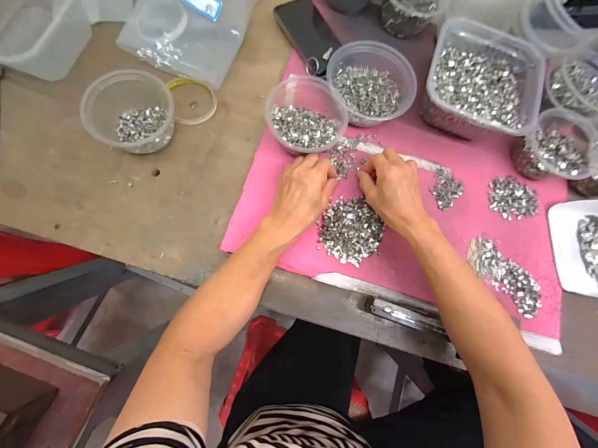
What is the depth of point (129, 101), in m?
0.351
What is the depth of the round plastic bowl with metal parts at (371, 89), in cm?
43.1
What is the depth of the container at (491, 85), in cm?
44.2
